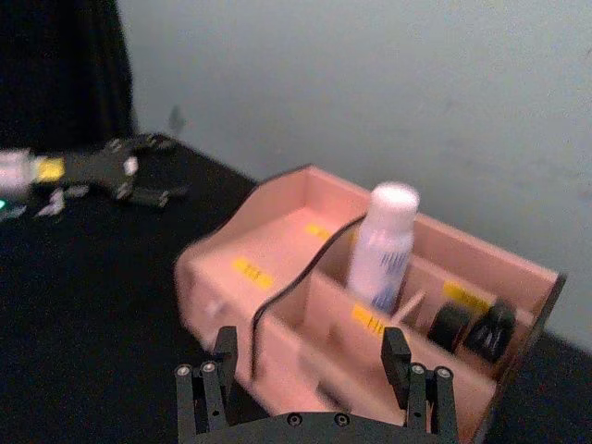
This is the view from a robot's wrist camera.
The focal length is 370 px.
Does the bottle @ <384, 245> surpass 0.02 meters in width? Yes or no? Yes
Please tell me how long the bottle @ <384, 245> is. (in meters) ~0.099 meters
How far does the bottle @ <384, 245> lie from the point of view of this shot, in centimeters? ~27.2 centimeters
